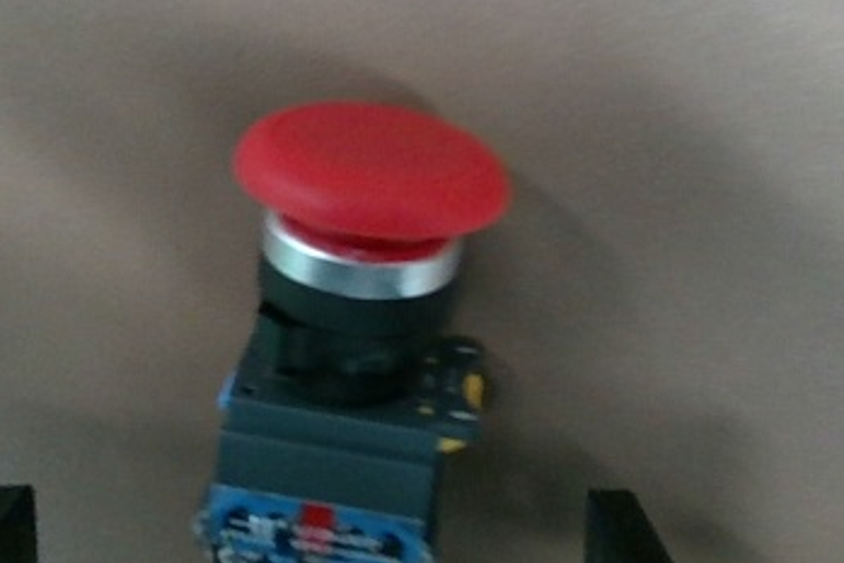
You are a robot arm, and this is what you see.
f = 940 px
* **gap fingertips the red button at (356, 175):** 73 mm
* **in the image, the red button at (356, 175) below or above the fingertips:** above
